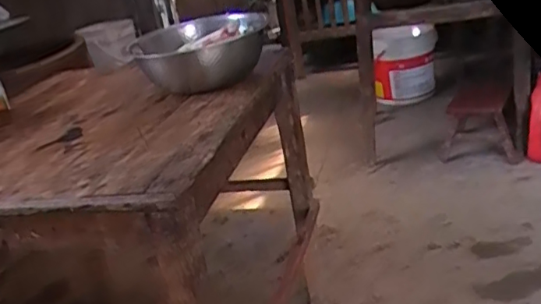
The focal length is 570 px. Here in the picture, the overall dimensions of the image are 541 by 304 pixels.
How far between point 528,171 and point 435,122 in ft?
0.999

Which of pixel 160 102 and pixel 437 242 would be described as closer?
pixel 160 102

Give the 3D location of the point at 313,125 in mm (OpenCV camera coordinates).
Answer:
(164, -99, 2174)

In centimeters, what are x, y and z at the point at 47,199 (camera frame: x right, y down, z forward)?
(-24.2, 5.1, 62.3)

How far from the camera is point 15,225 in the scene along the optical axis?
2.152 ft

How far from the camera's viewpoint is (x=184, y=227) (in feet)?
2.008

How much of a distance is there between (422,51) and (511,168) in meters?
0.666

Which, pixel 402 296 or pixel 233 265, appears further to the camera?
pixel 233 265

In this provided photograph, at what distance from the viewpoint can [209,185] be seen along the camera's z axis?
2.200ft

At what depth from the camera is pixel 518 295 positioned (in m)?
1.202

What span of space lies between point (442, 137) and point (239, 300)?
2.669 feet

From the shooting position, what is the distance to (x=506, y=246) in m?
1.347

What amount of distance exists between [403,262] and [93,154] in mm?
897

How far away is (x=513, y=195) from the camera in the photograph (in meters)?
1.531

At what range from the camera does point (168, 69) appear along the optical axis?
2.827 feet

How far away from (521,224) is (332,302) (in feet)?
1.717

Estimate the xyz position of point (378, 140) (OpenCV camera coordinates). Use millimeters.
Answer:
(350, -37, 1861)

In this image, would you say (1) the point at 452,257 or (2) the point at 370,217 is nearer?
(1) the point at 452,257

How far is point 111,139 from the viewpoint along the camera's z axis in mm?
753

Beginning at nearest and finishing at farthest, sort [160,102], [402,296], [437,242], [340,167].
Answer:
[160,102], [402,296], [437,242], [340,167]

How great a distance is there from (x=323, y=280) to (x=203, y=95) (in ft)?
2.147

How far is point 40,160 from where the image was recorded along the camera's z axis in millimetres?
720

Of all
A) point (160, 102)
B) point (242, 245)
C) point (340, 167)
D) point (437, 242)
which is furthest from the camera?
point (340, 167)
